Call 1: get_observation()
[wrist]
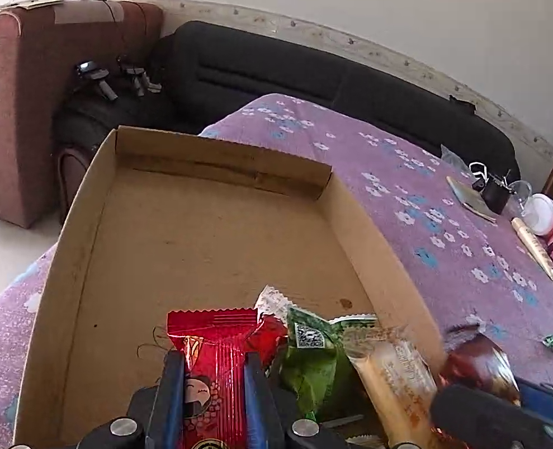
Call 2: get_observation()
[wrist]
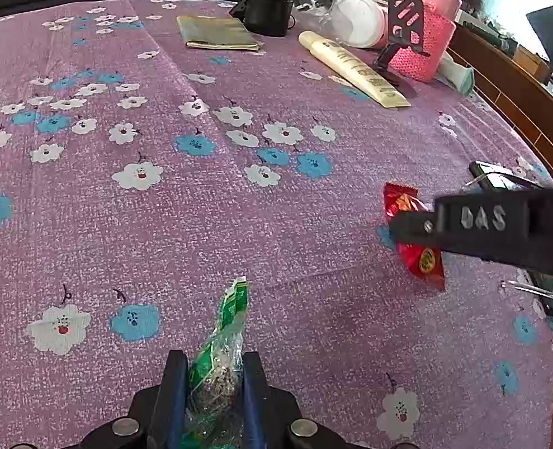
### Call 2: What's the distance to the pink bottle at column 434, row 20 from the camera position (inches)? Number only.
13.9

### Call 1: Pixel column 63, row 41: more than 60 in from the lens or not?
No.

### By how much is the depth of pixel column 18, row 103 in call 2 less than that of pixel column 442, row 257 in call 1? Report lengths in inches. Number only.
5.7

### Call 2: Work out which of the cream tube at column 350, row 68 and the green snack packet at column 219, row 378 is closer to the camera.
green snack packet

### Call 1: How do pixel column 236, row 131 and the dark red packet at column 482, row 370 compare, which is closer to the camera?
dark red packet at column 482, row 370

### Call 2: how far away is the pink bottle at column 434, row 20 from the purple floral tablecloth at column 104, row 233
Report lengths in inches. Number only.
17.7

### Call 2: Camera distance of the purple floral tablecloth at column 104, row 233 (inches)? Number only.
5.8

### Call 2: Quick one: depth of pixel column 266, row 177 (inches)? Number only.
7.9

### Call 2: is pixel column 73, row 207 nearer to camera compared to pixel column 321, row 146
Yes.

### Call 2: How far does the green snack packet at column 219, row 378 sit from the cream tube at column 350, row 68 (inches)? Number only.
13.1

